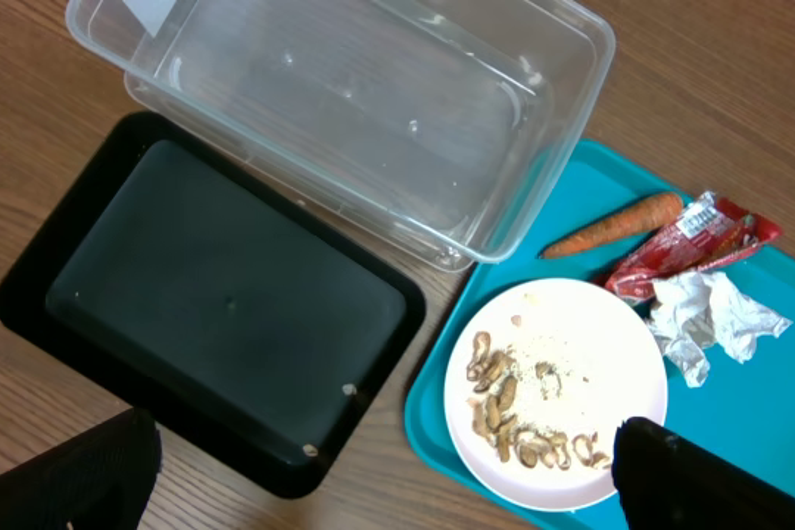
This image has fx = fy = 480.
Input: If the robot kept only the right half of the image, would the part of the white plate seen at (585, 323) still be visible?
Output: yes
Input: Using top-left origin pixel coordinates, which of the white tissue or the red wrapper has the maximum vertical coordinate?
Output: the white tissue
Input: In a horizontally flipped, selfie-style version of this photo, is the white tissue on the right or left?
Output: left
Input: If the robot's rightward approach in the camera view was meant to end in line with the white tissue, which error did it make, overshot or stopped short?
Output: stopped short
